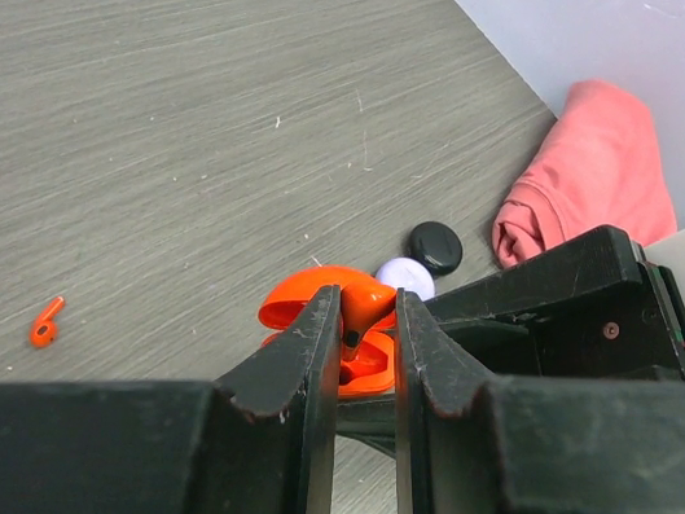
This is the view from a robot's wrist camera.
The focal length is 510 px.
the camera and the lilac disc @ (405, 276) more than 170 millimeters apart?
yes
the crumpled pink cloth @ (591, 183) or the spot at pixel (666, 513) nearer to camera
The spot at pixel (666, 513) is nearer.
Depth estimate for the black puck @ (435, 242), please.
41.9 centimeters from the camera.
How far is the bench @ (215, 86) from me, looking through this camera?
43.8 centimeters, roughly.
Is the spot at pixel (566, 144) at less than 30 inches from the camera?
yes
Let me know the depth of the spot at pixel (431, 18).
Somewhere near 59.2 centimeters.
